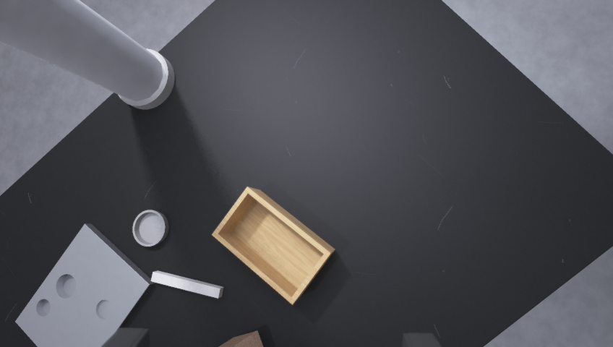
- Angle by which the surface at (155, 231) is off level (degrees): 0
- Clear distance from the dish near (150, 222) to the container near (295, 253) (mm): 90
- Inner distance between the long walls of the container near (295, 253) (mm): 63
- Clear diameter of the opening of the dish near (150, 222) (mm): 45
